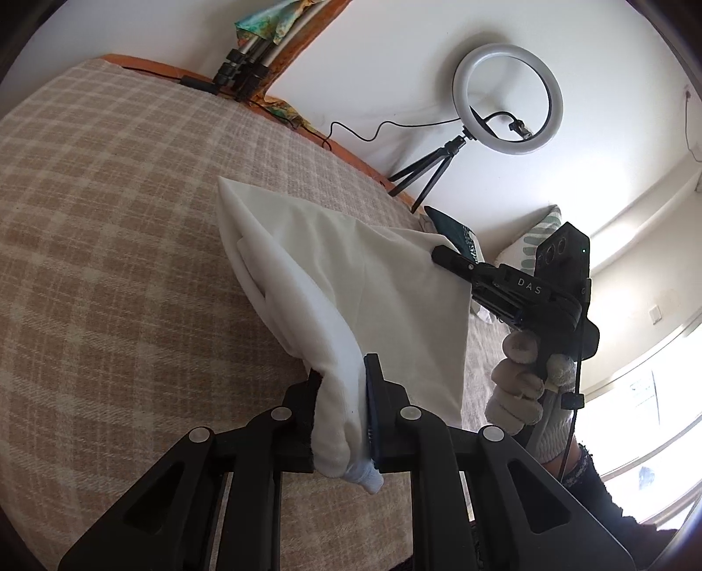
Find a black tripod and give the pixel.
x=447, y=151
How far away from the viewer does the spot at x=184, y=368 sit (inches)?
5.2 inches.
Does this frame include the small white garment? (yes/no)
Yes.
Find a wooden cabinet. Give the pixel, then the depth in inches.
Not in the image.
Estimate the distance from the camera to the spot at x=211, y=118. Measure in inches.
10.3 inches.
